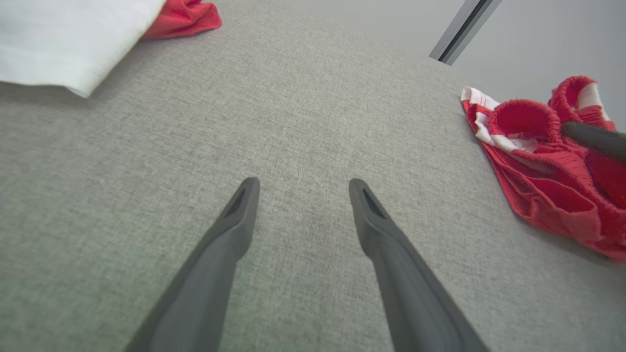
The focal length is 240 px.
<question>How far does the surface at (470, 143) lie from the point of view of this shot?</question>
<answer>197 mm</answer>
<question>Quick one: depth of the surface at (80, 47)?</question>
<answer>119 mm</answer>
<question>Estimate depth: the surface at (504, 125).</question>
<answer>195 mm</answer>
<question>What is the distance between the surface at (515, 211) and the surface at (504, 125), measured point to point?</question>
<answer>76 mm</answer>
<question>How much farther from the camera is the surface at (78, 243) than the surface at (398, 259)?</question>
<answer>21 mm</answer>
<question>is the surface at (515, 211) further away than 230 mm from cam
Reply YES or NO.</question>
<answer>NO</answer>
